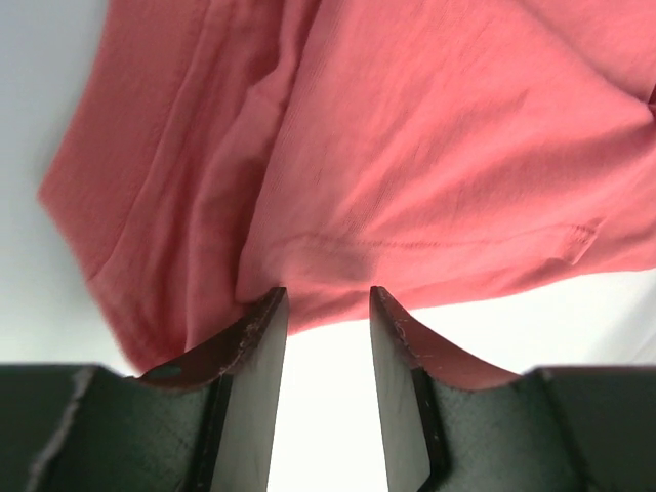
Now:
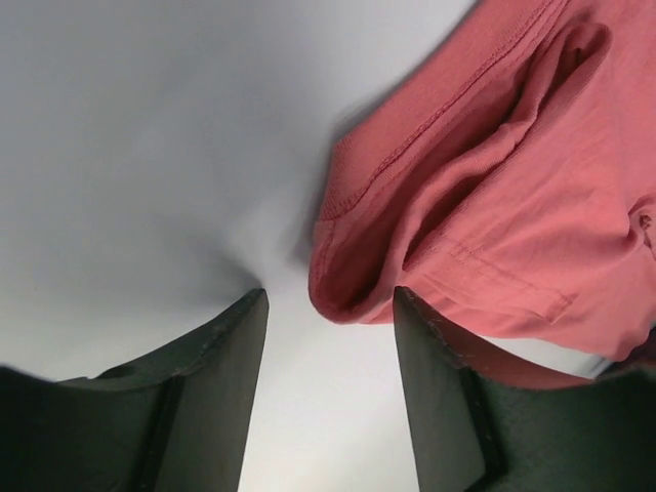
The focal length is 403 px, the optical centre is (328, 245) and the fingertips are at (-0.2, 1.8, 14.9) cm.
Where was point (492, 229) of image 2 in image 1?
[351, 205]
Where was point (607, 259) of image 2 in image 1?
[614, 168]
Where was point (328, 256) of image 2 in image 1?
[122, 312]
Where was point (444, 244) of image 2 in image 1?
[283, 246]
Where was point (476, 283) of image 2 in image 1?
[379, 267]
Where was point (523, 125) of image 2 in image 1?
[276, 78]
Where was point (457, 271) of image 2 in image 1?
[337, 263]
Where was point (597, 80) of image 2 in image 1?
out of view
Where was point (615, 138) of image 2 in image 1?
[513, 15]
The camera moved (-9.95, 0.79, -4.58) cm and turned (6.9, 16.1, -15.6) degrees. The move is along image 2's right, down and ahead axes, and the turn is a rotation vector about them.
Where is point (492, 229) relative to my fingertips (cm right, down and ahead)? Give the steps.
Match in image 1: (351, 205)
Lens distortion: small
Without the rotation = (351, 205) rotated by (-6.9, -16.1, 15.6) degrees = (241, 245)
Disparity in x = 241 - 492 = -251 px
Pixels from centre = 241 - 328 = -87 px
Depth = (focal length · move right - pixels from centre · move ahead) / disparity = (403 · (-9.95) - (-87) · (-4.58)) / (-251) = (-4009.85 - 398.46) / (-251) = -4408.31 / (-251) = 17.6 cm
Right of the camera = (x - centre x) · depth / focal length = (492 - 328) · 17.6 / 403 = 7.2 cm
Down from the camera = (y - centre y) · depth / focal length = (229 - 245) · 17.6 / 403 = -0.7 cm
From the fingertips = (right, down, depth) - fingertips = (7.2, -0.7, 17.6) - (-0.2, 1.8, 14.9) = (7.4, -2.5, 2.7) cm
Is that point where the fingertips would close? no
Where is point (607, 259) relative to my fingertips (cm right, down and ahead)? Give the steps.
Match in image 1: (614, 168)
Lens distortion: small
Without the rotation = (614, 168) rotated by (-6.9, -16.1, 15.6) degrees = (471, 278)
Disparity in x = 471 - 607 = -136 px
Pixels from centre = 471 - 328 = 143 px
Depth = (focal length · move right - pixels from centre · move ahead) / disparity = (403 · (-9.95) - 143 · (-4.58)) / (-136) = (-4009.85 - (-654.94)) / (-136) = -3354.91 / (-136) = 24.7 cm
Right of the camera ≈ 17.3 cm
Down from the camera ≈ 0.9 cm
From the fingertips = (right, down, depth) - fingertips = (17.3, 0.9, 24.7) - (-0.2, 1.8, 14.9) = (17.5, -0.9, 9.8) cm
Is that point where the fingertips would close? no
